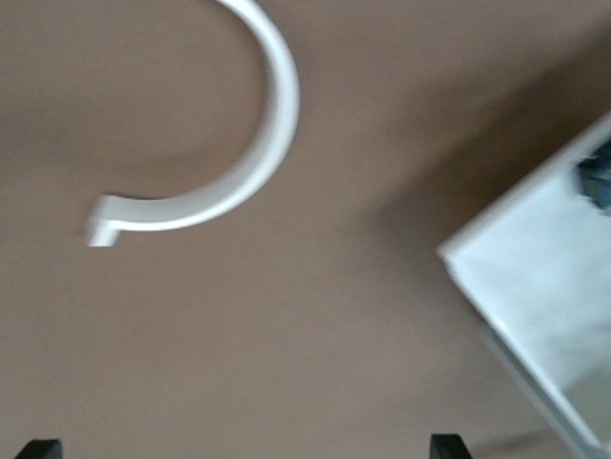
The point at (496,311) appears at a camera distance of 45.0 cm.
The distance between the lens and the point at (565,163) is 37.8 cm.
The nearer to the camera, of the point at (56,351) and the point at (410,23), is the point at (410,23).
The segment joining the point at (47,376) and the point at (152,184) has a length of 17.9 cm.
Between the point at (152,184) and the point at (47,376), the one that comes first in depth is the point at (152,184).
